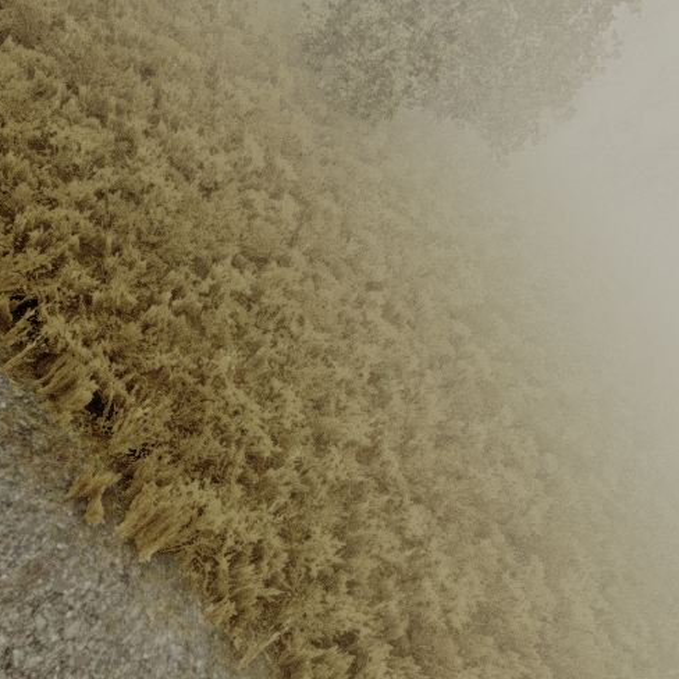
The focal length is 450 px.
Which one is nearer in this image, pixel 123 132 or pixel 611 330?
pixel 123 132

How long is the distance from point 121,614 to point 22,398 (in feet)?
6.08

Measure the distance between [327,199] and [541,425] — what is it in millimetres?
6312

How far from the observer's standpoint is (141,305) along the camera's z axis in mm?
5014

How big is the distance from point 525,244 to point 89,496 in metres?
16.8

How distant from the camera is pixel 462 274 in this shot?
11082 mm

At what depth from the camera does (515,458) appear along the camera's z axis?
8.78m

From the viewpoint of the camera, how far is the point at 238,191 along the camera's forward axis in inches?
287

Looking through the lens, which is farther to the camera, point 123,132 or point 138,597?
point 123,132

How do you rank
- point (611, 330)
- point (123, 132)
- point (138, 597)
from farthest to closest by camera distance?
point (611, 330) → point (123, 132) → point (138, 597)

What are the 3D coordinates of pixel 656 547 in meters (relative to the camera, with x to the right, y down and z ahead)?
(7.06, 4.65, 10.88)

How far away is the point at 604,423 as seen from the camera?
12.4m

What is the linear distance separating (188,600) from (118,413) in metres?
1.73

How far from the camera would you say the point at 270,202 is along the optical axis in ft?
24.1

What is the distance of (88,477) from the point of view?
10.8ft

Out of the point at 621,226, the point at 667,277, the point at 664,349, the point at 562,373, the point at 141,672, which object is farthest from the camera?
the point at 667,277

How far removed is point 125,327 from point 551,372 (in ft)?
35.5

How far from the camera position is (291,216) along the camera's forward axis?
705 cm

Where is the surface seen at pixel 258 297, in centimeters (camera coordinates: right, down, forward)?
(-118, -62, 629)

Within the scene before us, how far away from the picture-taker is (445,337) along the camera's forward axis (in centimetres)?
972

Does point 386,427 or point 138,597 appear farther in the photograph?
point 386,427

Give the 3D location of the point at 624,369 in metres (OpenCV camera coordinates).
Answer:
(9.93, 1.00, 16.67)

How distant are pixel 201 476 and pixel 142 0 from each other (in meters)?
8.26
